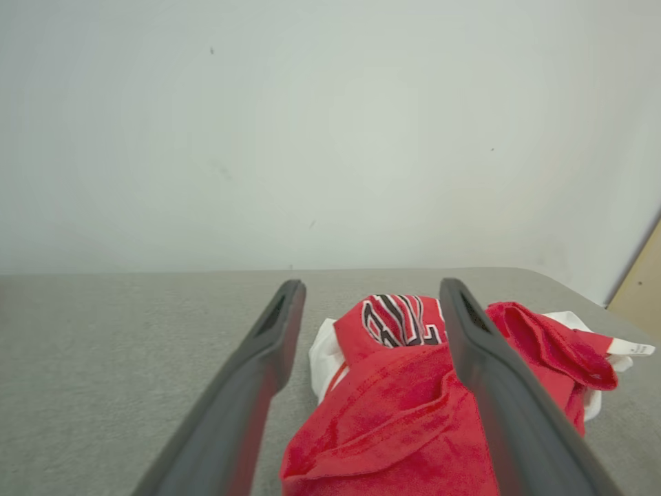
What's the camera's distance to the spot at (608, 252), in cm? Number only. 97.6
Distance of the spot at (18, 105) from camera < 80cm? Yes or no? yes
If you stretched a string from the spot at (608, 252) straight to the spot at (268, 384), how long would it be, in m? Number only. 1.262
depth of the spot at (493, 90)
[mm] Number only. 601
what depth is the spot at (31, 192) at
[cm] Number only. 44.9
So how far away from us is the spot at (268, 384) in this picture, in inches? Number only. 3.1
